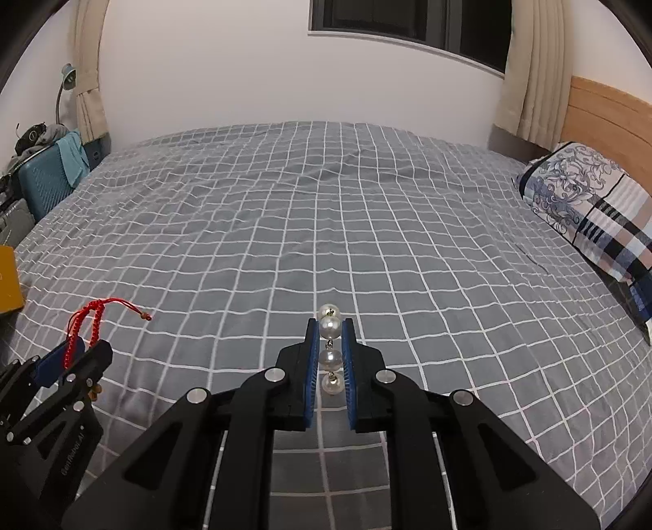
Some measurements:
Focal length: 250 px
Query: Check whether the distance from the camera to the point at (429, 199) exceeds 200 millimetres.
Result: yep
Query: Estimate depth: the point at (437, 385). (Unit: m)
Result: 0.197
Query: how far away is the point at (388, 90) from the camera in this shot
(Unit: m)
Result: 0.740
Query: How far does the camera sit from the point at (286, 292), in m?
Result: 0.289
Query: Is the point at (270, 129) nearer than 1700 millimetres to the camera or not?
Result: yep
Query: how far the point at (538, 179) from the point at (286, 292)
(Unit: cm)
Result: 77.6
